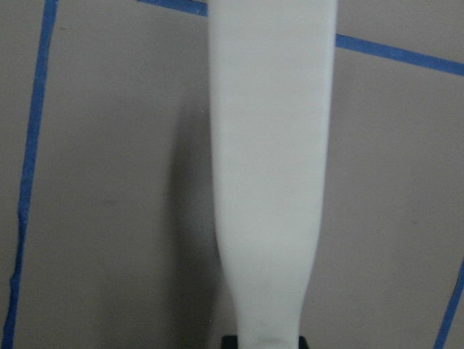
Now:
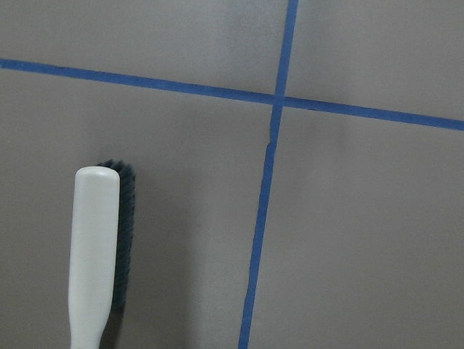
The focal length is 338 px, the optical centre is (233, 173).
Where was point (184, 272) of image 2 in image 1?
[390, 270]
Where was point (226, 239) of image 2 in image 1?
[441, 237]
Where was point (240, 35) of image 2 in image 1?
out of view
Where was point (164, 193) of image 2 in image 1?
[381, 181]
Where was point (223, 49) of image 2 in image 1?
out of view
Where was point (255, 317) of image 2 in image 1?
[456, 319]
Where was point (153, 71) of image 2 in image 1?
[390, 32]
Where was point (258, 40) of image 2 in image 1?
out of view
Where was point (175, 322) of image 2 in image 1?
[372, 322]
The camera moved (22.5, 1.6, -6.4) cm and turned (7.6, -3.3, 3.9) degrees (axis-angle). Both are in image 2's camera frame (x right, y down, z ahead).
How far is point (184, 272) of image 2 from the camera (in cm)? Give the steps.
Same point in image 1: (390, 270)
Lens distortion: small
With the camera's turn undone = (390, 270) rotated by (-7.6, 3.3, -3.9) degrees = (431, 312)
Shift in x = 431 - 184 = 247 px
Pixels from centre = 431 - 233 = 198 px
Depth = (focal length * move right - pixels from centre * move ahead) / shift = (338 * 22.5 - 198 * (-6.4)) / 247 = (7605 - (-1267.2)) / 247 = 8872.2 / 247 = 35.9 cm
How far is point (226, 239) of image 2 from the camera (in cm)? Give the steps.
Same point in image 1: (441, 237)
Lens distortion: small
With the camera's turn undone = (441, 237) rotated by (-7.6, 3.3, -3.9) degrees = (482, 272)
Shift in x = 482 - 226 = 256 px
Pixels from centre = 482 - 233 = 249 px
Depth = (focal length * move right - pixels from centre * move ahead) / shift = (338 * 22.5 - 249 * (-6.4)) / 256 = (7605 - (-1593.6)) / 256 = 9198.6 / 256 = 35.9 cm
